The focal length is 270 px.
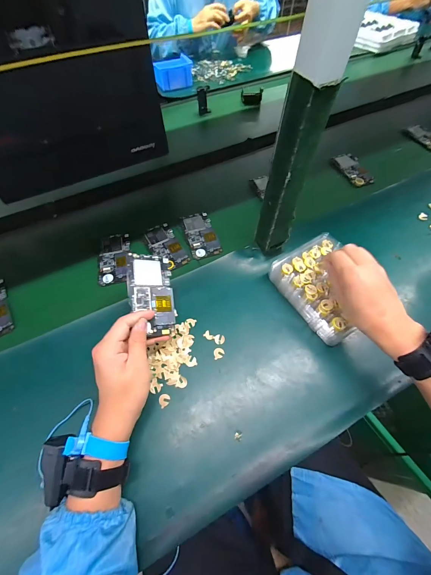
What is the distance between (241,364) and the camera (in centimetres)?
44.3

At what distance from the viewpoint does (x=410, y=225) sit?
24.54 inches

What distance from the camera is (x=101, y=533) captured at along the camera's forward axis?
28.1 cm

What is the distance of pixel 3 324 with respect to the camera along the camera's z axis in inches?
18.45

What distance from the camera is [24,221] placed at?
0.62 meters

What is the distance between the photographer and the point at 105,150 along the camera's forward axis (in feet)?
1.82

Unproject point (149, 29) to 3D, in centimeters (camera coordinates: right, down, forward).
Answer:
(-26.0, -101.8, 105.2)

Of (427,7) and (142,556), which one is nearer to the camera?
(142,556)

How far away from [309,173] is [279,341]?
48.2 cm

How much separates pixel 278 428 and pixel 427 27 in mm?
2240

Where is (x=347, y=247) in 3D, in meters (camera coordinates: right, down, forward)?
(0.204, -0.061, 0.410)

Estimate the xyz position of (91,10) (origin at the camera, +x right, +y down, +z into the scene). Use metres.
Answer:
(-0.196, -0.436, 0.420)

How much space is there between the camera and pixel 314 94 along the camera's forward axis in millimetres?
293

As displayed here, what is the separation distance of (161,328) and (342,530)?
1.502 feet

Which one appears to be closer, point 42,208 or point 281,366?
point 281,366

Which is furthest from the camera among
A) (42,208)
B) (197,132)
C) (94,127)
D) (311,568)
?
(197,132)

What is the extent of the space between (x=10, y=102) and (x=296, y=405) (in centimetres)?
65.9

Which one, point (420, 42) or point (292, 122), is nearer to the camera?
point (292, 122)

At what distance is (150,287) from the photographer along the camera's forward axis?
401 millimetres

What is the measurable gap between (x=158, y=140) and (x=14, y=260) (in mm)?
436

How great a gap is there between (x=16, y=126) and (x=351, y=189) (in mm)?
718

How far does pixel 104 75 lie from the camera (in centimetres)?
48.2

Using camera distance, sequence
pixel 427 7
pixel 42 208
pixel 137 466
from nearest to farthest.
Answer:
pixel 137 466
pixel 42 208
pixel 427 7
